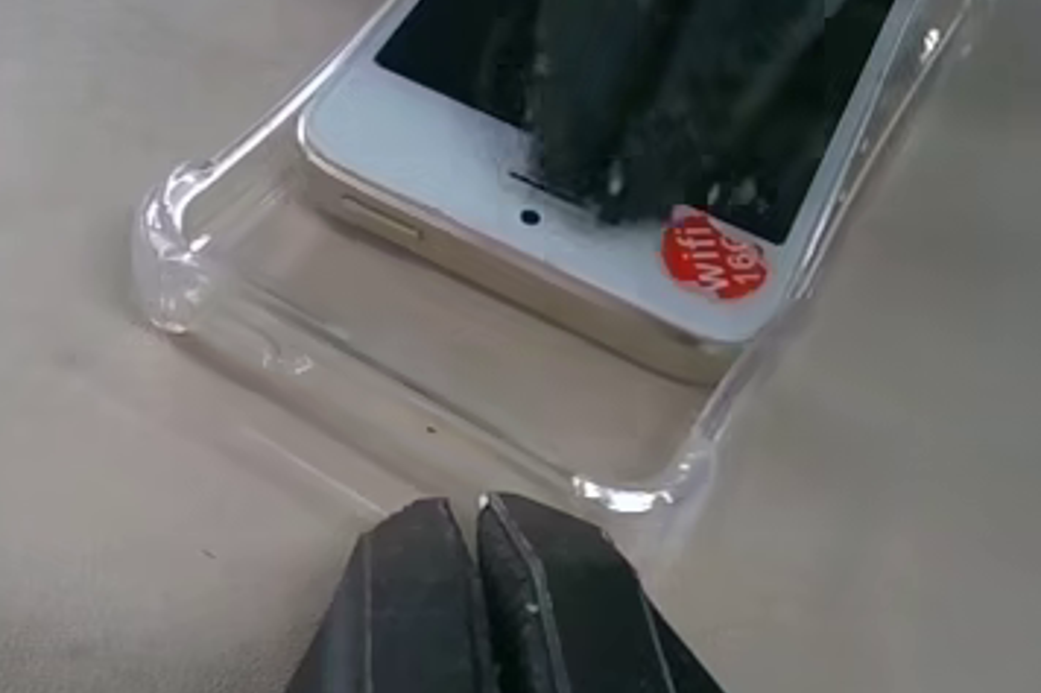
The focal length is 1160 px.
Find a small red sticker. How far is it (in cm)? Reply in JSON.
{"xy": [720, 255], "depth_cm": 11.4}
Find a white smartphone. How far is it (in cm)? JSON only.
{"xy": [451, 182], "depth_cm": 11.7}
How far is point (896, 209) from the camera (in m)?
0.134
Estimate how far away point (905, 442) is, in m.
0.117
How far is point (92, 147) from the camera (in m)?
0.131
